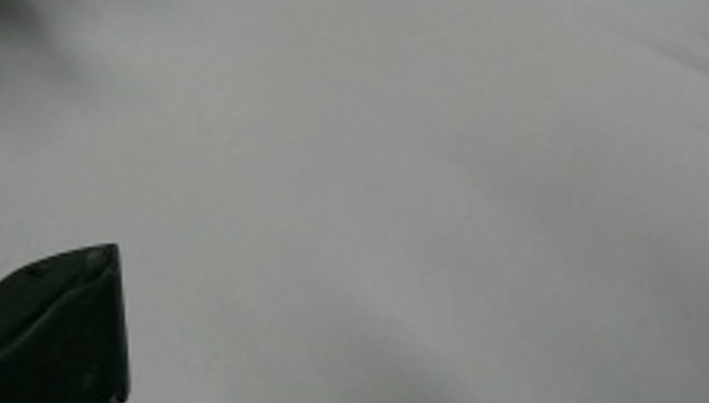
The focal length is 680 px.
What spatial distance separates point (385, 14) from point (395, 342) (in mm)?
135

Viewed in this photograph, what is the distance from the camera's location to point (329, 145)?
8.85 inches

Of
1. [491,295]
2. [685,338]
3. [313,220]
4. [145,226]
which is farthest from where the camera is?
[145,226]

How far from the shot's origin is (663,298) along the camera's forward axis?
160 millimetres

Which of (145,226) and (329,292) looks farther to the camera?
(145,226)

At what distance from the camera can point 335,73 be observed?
0.805ft

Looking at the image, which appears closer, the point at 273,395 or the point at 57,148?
the point at 273,395

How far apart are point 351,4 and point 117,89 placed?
0.331 ft

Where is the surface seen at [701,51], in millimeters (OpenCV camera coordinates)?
(105, -45, 202)

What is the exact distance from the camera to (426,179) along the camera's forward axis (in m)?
0.204

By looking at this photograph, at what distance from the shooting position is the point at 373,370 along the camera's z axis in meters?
0.172

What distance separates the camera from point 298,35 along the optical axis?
265 mm

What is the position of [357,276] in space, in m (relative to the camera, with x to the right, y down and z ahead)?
(0.001, 0.021, 0.191)

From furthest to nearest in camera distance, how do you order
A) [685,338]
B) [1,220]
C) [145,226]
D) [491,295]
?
[1,220] > [145,226] > [491,295] > [685,338]

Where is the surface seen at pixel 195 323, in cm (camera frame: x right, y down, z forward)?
(-4.6, 3.5, 19.8)

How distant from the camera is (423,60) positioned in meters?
0.235

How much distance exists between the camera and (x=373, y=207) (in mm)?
204

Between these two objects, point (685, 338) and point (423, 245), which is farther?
point (423, 245)

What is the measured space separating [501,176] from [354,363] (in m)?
0.069

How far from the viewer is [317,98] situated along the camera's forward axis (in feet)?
0.787

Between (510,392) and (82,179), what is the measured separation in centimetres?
17.3

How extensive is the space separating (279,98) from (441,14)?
66 millimetres

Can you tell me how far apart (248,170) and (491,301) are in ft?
0.318
